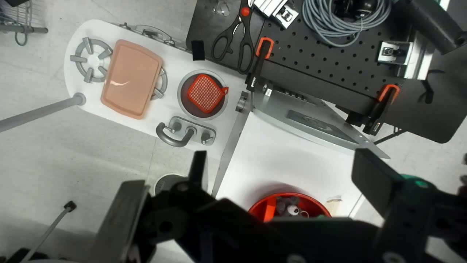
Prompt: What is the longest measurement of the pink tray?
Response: 22.7cm

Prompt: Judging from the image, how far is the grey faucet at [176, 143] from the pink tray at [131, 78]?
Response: 26.4cm

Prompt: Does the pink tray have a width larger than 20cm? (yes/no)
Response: No

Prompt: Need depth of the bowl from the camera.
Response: 45.1cm

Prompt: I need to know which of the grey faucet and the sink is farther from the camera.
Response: The sink

